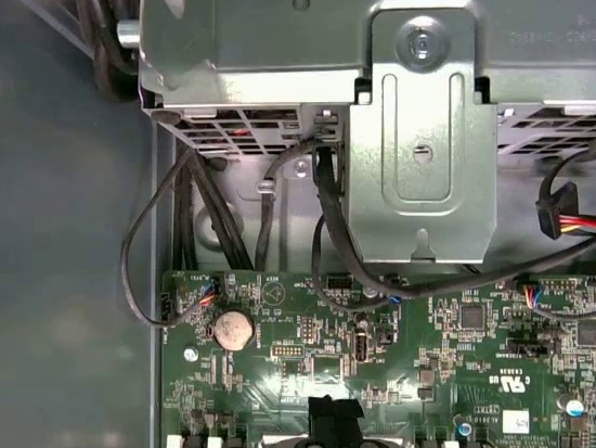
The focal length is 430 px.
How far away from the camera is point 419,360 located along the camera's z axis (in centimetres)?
21.8

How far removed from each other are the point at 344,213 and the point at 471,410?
0.454 ft

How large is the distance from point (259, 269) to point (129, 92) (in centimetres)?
11.0

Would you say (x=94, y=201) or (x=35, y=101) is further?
(x=94, y=201)

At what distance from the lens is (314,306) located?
0.22 meters

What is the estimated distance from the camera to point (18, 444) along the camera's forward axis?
123mm

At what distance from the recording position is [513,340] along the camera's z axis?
21.5cm

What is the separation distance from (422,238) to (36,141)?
0.13 m

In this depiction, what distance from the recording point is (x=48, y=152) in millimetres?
140

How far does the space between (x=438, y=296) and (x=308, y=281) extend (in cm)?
6.7

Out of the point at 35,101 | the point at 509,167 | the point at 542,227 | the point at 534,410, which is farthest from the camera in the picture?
the point at 509,167

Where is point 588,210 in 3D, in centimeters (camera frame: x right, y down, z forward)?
(15.4, -0.7, 22.7)

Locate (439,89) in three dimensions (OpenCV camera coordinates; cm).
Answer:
(4.6, -4.4, 14.2)

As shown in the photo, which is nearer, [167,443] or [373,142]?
[373,142]

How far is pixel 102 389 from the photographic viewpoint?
0.564ft

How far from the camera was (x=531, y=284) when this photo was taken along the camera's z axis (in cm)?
20.2

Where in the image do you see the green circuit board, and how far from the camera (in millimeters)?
(273,407), 221 millimeters

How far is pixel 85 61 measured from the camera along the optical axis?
0.16 metres
